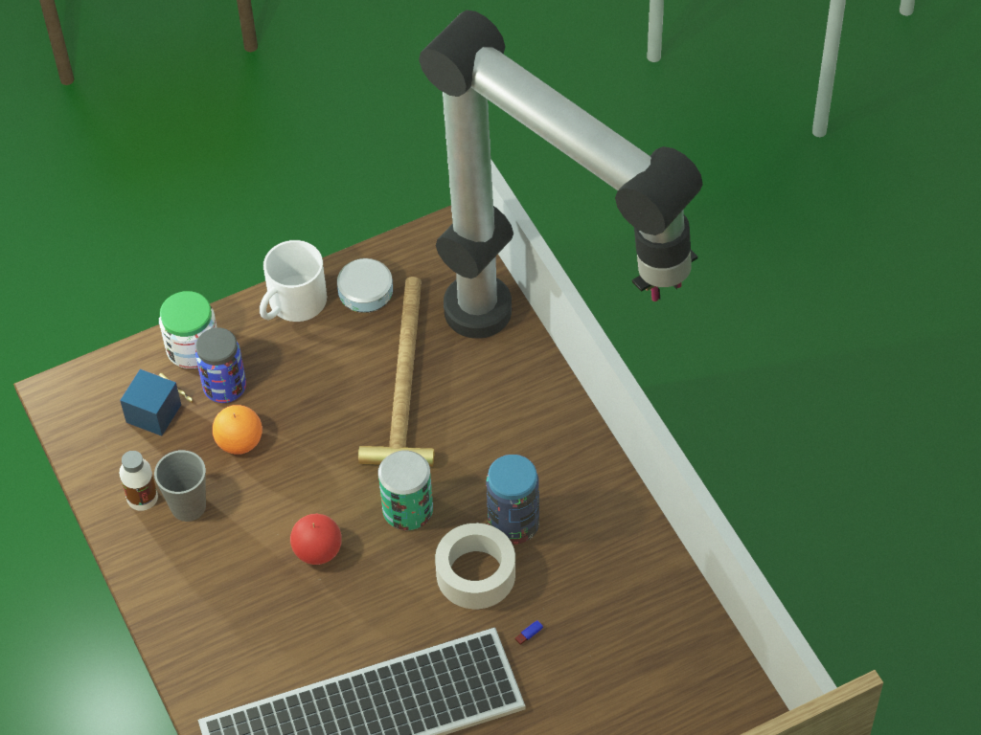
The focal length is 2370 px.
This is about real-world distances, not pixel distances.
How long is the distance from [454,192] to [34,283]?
1.42m

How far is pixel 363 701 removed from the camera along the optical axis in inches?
129.31

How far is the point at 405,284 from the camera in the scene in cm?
368.3

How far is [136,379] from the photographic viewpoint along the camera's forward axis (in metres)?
3.54

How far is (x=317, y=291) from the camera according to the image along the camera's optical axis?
3636 mm

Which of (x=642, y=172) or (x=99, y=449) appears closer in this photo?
(x=642, y=172)

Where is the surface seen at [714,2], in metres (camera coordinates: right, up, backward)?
(0.464, 0.758, -4.920)

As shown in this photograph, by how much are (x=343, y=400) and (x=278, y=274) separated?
247mm

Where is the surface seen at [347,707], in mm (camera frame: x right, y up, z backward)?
(-198, -471, -3279)

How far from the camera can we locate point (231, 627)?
337.3cm

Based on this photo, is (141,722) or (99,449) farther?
(141,722)

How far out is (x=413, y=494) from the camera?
11.064 feet

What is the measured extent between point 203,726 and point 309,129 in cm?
177.1

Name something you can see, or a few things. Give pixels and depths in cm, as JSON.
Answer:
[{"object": "jar", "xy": [220, 365], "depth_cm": 350.8}, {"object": "plug", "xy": [529, 632], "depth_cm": 334.8}]

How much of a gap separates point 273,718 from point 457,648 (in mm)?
274

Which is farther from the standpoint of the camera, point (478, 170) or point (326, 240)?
point (326, 240)

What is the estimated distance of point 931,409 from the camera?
14.247ft

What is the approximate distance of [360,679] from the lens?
10.839ft
